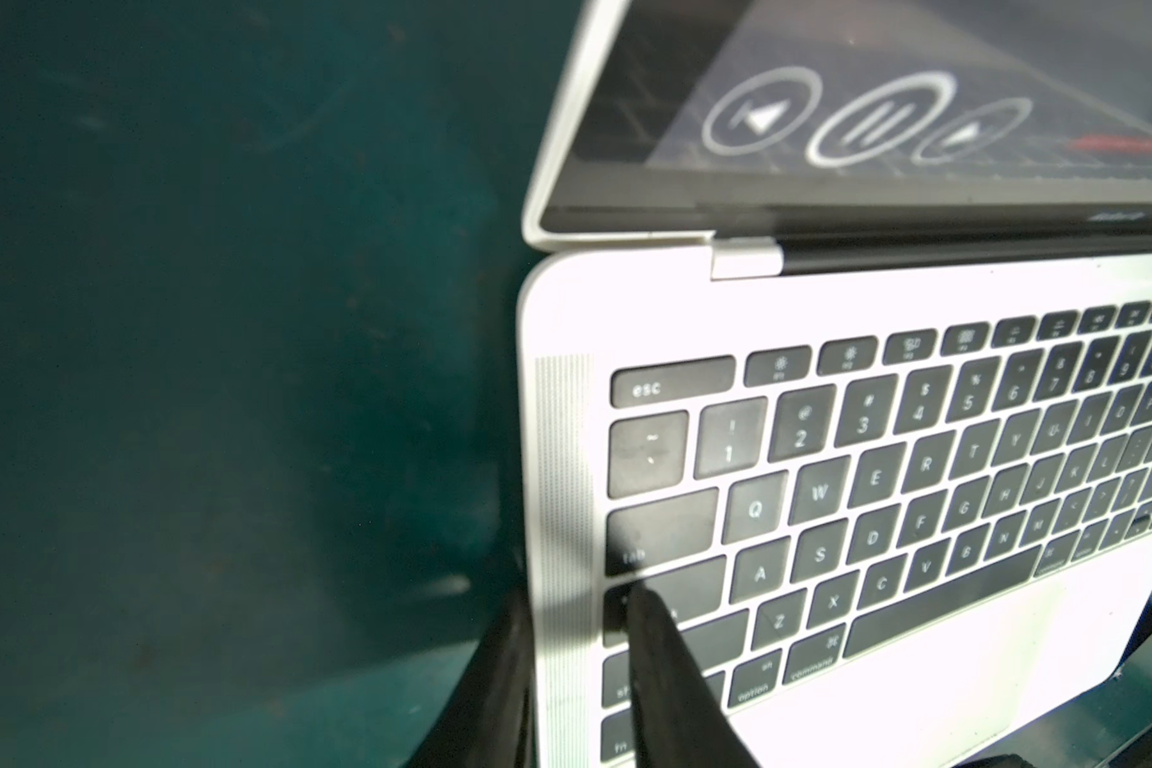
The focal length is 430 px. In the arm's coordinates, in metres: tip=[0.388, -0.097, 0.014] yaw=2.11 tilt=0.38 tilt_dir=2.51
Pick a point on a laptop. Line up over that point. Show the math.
Laptop: at (861, 305)
Spot straight below the gripper: (584, 615)
Error right in the picture ≈ 0.058 m
Error up in the picture ≈ 0.062 m
Picture right, in the arm's axes = (cos(yaw), sin(yaw)) = (cos(2.11), sin(2.11)) = (-0.513, 0.858)
Picture up, in the arm's axes = (-sin(yaw), cos(yaw)) = (-0.858, -0.513)
Move = error right × picture right + error up × picture up = 0.058 × (-0.513, 0.858) + 0.062 × (-0.858, -0.513) = (-0.083, 0.018) m
New position = tip + move = (0.388, -0.097) + (-0.083, 0.018) = (0.305, -0.079) m
Distance to move = √((-0.083)² + 0.018²) = 0.085 m
Lined up before moving (within 0.02 m)? 0.085 ≥ 0.02, so no
